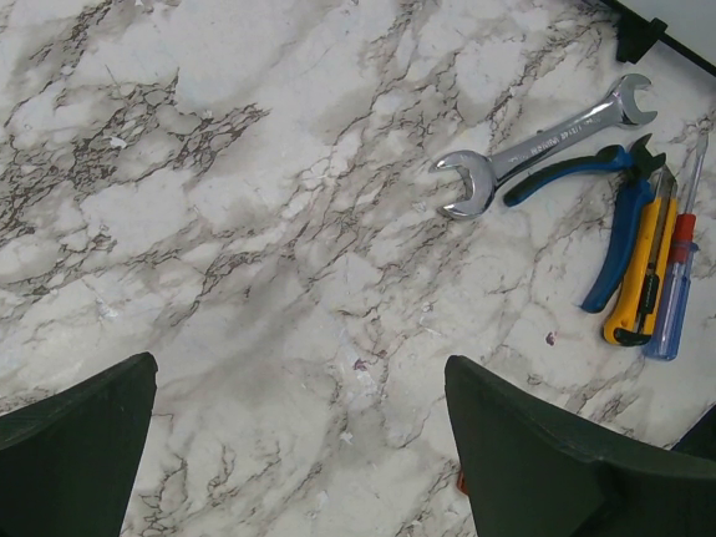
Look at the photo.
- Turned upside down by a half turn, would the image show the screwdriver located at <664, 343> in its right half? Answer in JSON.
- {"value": "no"}
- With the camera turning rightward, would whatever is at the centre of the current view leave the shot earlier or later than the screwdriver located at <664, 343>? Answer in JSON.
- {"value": "earlier"}
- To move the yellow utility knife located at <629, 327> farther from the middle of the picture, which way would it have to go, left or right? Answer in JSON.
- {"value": "right"}
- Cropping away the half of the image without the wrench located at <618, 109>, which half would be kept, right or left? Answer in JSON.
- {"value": "right"}
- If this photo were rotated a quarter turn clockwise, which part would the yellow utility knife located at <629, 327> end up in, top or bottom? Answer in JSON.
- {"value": "bottom"}
